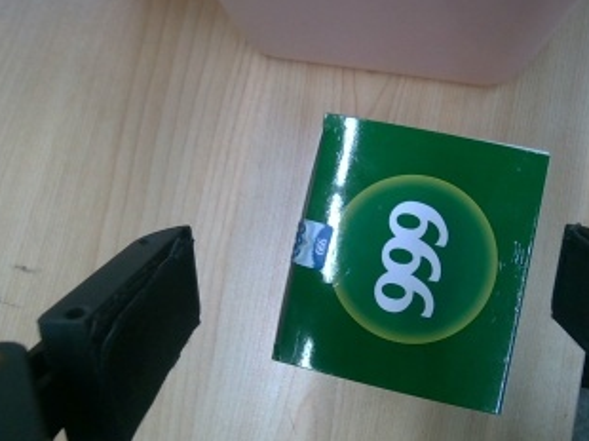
How much is the width of the green box? In mm, please. Roughly is fine. Return JSON.
Answer:
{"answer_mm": 74}
How far does the camera sit from the green box? In mm, please. Roughly is fine. Return JSON.
Answer:
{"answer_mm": 135}
